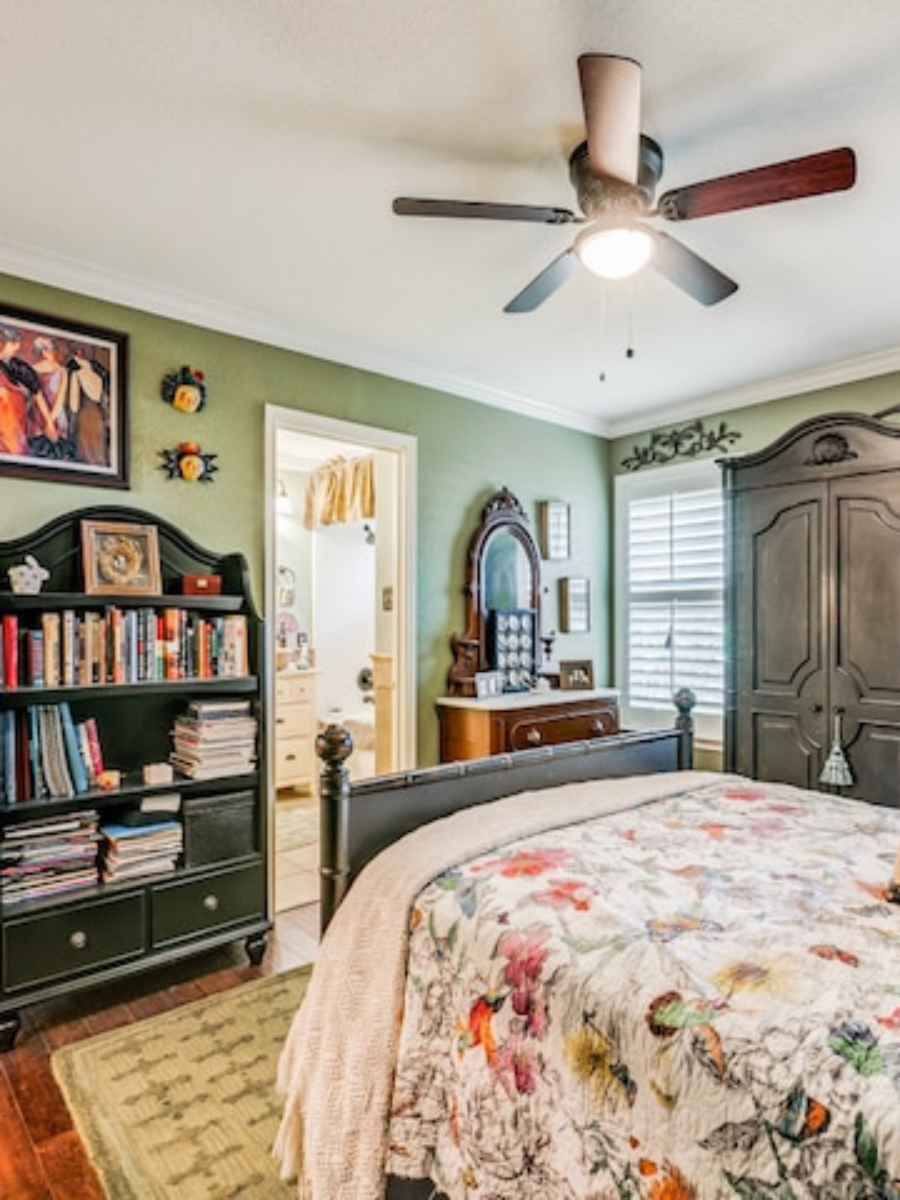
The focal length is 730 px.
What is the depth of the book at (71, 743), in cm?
245.9
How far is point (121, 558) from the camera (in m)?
2.643
